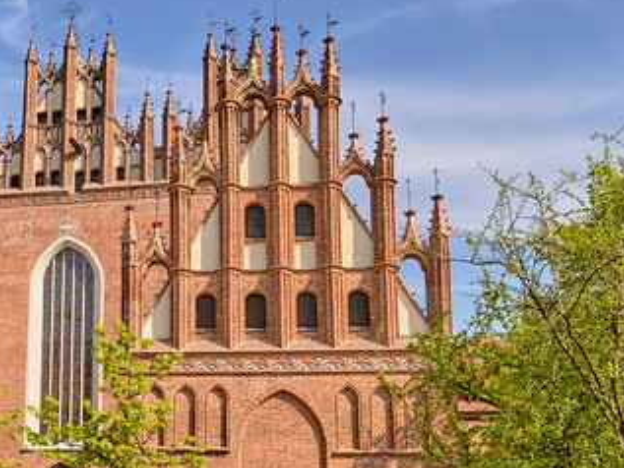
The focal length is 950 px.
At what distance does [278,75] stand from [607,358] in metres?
17.0

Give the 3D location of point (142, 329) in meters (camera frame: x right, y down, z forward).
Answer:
(-4.35, 2.46, 24.30)

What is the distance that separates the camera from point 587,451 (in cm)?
1270

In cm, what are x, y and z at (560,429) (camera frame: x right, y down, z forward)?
(319, 258, 1323)

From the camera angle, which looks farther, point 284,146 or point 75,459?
point 284,146

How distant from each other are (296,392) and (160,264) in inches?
194

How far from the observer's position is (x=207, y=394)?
23557 millimetres

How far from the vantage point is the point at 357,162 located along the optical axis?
25.9 metres

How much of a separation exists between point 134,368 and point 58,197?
68.7 feet

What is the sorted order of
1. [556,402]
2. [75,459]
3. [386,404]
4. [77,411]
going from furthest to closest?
[77,411]
[386,404]
[75,459]
[556,402]

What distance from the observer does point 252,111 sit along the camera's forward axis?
2884 centimetres

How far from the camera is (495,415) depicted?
1609 centimetres

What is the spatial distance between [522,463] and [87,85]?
87.0 ft

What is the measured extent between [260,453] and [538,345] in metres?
10.9

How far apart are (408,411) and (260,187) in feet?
23.3

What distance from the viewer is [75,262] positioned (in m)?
33.5

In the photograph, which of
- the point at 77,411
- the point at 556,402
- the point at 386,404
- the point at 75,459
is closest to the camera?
the point at 556,402

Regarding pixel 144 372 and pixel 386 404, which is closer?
pixel 144 372

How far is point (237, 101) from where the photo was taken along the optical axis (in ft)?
86.9

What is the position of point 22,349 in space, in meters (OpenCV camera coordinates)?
(-10.06, 4.02, 32.20)

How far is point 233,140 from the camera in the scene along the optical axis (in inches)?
1032

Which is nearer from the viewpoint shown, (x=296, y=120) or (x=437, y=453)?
(x=437, y=453)

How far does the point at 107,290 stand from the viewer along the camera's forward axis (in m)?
32.8
